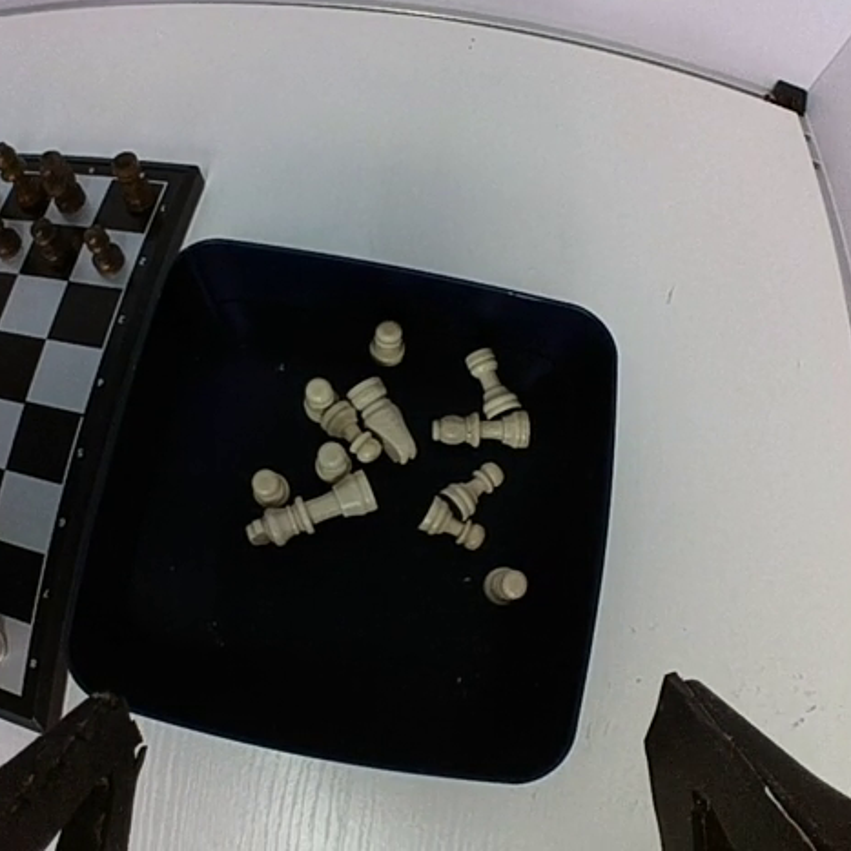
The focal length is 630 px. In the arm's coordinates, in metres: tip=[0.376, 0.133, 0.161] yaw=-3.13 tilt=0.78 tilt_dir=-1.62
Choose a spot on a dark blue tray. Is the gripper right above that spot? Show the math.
Dark blue tray: pixel (356, 645)
Going straight down, the gripper lands at: (369, 661)
Error right in the image ≈ -0.006 m
Error up in the image ≈ 0.006 m
Image right, in the arm's axes = (cos(yaw), sin(yaw)) = (cos(-3.13), sin(-3.13)) = (-1.000, -0.012)
Image up, in the arm's axes = (-sin(yaw), cos(yaw)) = (0.012, -1.000)
Move = error right × image right + error up × image up = -0.006 × (-1.000, -0.012) + 0.006 × (0.012, -1.000) = (0.006, -0.006) m
New position = tip + move = (0.376, 0.133) + (0.006, -0.006) = (0.382, 0.127) m
Length of the move = √(0.006² + (-0.006)²) = 0.008 m
Lined up (within 0.02 m)? 0.008 < 0.02, so yes
